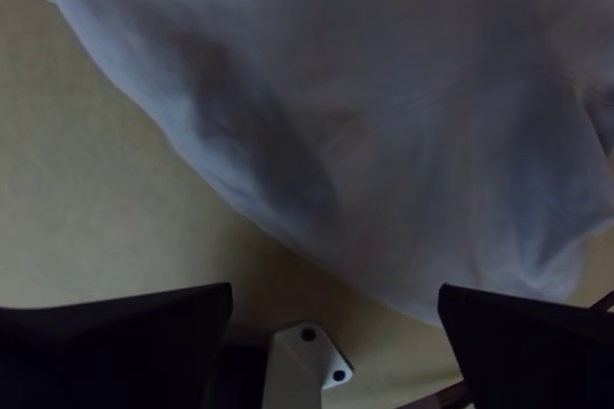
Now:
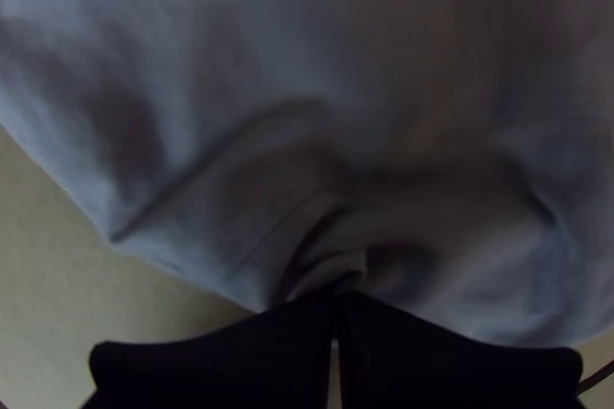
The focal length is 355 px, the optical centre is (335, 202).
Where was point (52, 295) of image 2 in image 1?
[101, 233]
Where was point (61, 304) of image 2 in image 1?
[109, 242]
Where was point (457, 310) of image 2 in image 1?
[464, 229]
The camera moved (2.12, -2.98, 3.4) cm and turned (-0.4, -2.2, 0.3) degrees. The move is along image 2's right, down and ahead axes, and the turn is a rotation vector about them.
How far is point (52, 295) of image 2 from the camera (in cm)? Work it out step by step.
Match in image 1: (101, 233)
Lens distortion: too large to triangulate
Estimated depth ~ 12.8 cm
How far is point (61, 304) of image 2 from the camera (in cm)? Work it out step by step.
Match in image 1: (109, 242)
Lens distortion: too large to triangulate
Estimated depth ~ 12.9 cm
